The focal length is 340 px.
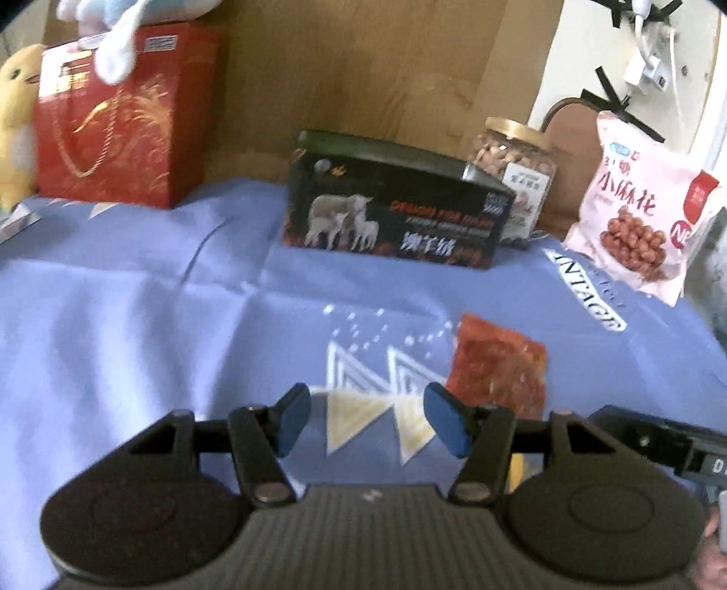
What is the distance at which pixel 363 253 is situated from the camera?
292mm

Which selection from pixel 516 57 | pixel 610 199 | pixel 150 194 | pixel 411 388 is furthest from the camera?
pixel 610 199

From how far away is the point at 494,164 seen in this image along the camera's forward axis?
347 mm

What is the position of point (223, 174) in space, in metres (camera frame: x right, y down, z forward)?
(-0.189, -0.176, 0.378)

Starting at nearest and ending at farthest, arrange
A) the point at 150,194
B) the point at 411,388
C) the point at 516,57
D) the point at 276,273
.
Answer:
the point at 411,388 < the point at 276,273 < the point at 150,194 < the point at 516,57

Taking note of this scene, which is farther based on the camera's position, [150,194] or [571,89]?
[571,89]

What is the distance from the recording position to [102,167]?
0.243m

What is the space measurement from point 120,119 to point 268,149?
20.0cm

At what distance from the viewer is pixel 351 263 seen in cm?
27.4

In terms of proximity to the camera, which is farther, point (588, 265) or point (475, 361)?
point (588, 265)

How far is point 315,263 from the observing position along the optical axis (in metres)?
0.261

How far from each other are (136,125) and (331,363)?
0.293 m

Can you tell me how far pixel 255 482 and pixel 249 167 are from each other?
0.419 m

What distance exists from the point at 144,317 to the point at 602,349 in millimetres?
357

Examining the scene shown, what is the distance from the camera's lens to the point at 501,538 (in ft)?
0.147

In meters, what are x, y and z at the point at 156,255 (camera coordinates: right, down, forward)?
(-0.164, -0.043, 0.219)

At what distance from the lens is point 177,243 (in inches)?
9.33

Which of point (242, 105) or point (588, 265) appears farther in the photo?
point (588, 265)

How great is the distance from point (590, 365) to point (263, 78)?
18.10 inches

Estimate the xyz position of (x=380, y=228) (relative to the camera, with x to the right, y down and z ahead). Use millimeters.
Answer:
(8, -70, 280)

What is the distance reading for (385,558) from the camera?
0.137 feet

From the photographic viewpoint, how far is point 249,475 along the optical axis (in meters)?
0.063

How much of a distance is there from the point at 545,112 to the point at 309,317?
1.443ft
